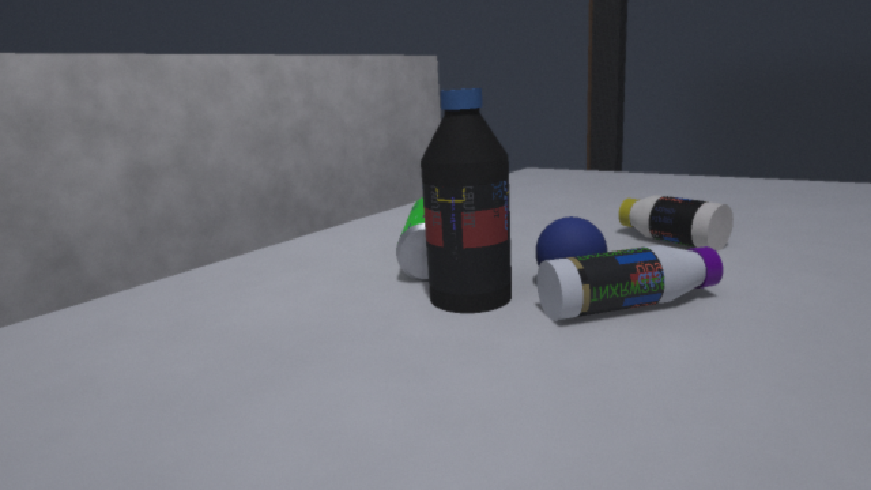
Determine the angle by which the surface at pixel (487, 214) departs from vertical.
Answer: 0°
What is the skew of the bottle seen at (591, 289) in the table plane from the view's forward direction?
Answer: 78°
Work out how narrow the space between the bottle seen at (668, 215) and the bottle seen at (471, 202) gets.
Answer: 18 cm
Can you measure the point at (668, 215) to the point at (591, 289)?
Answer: 20 cm
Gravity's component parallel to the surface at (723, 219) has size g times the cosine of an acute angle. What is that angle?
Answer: 0°
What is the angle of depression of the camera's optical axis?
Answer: 16°
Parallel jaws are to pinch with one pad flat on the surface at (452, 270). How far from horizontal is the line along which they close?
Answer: 0°
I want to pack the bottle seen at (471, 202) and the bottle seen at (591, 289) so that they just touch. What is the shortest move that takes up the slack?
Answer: 2 cm
